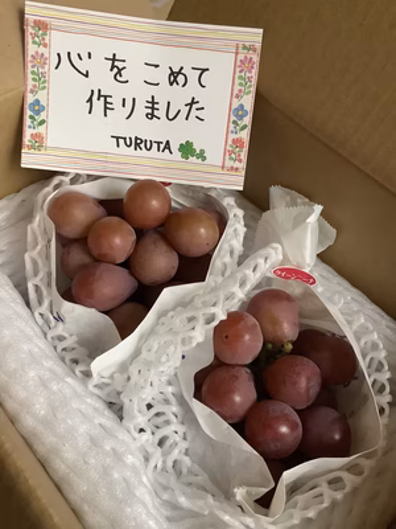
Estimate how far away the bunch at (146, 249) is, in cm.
32.8
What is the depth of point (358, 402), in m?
0.24
